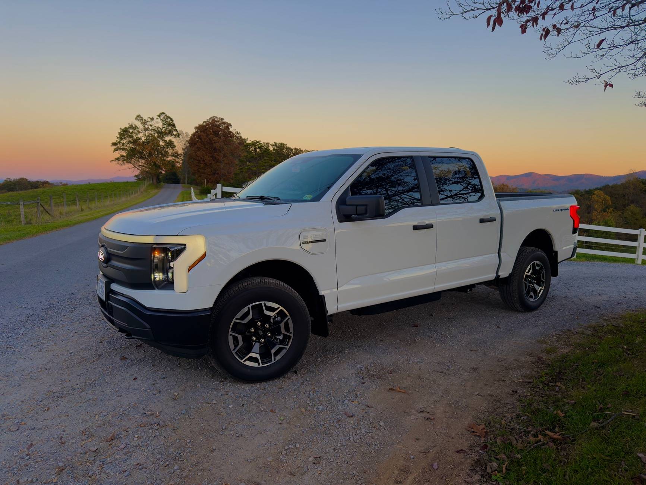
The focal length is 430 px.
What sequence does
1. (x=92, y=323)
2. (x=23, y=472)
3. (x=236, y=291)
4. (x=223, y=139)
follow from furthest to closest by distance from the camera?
(x=223, y=139) > (x=92, y=323) > (x=236, y=291) > (x=23, y=472)

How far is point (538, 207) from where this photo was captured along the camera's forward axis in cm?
580

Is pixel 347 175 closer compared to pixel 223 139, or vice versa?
pixel 347 175

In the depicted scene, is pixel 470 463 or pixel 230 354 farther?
pixel 230 354

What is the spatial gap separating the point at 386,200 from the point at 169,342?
7.97 feet

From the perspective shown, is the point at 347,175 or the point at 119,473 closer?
the point at 119,473

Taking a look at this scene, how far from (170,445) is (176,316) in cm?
91

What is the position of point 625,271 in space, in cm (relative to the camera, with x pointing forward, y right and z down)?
(1002, 709, 69)

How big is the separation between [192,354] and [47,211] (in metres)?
20.8

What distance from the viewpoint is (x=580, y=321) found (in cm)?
567

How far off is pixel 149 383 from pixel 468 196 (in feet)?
13.0

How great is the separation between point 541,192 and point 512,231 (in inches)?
55.1

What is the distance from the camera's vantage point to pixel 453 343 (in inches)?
191

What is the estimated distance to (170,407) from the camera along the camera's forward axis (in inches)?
134

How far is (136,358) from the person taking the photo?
4.23 m

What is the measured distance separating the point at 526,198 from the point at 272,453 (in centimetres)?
483

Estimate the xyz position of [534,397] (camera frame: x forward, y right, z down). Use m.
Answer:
(3.58, 1.77, 1.29)

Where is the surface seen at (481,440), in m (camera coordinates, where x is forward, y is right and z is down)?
(2.99, 1.11, 1.39)

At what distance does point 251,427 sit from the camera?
3.15 meters

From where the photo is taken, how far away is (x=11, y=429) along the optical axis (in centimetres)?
306

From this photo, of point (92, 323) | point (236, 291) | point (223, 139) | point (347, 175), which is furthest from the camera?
point (223, 139)

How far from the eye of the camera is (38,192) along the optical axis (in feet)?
185

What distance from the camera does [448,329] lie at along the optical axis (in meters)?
5.29
